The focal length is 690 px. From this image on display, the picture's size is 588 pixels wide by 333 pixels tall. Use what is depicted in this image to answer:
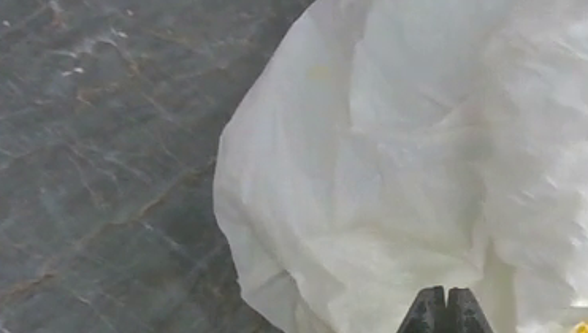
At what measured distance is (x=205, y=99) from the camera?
0.388 metres

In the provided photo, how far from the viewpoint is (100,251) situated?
13.31 inches

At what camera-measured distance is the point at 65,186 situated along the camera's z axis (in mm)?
352

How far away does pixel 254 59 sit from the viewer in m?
0.406

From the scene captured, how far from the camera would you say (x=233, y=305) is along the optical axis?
1.091ft

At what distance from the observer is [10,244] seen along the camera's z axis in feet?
1.099

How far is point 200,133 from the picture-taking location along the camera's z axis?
376 mm

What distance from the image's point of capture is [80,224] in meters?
0.343

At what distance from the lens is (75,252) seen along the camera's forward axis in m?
0.337
